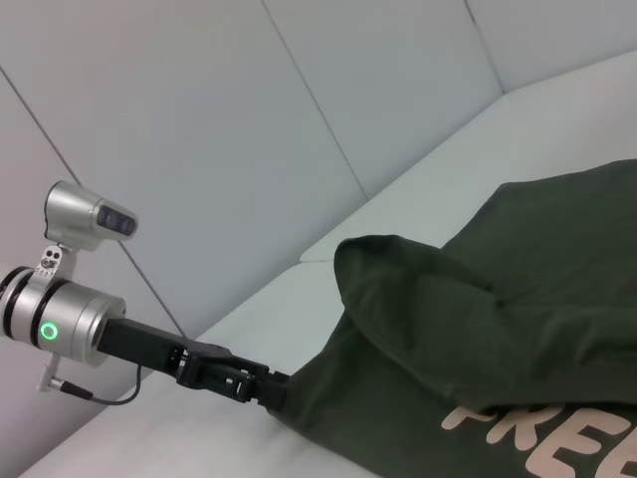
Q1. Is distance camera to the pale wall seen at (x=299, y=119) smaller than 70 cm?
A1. No.

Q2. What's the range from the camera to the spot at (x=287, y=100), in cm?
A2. Depth: 96.3 cm.

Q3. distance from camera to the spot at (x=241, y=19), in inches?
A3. Its depth is about 36.3 in.

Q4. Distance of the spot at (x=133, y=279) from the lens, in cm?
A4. About 83.0 cm.

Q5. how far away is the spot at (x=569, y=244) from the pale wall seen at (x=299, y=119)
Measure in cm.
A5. It comes to 55.5 cm.

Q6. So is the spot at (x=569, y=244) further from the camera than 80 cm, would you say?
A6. No.

